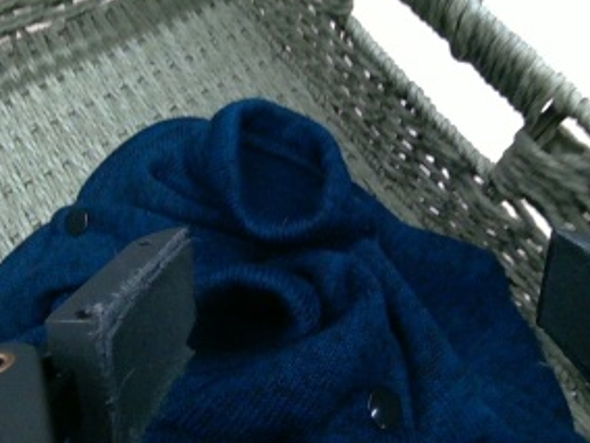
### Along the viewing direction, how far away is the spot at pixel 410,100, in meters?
0.175

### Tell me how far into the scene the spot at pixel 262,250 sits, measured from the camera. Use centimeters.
16.7

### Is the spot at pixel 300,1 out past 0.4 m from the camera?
no

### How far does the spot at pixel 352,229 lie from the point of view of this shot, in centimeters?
16.3

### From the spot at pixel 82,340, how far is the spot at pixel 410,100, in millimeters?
149

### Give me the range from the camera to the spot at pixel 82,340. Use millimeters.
64

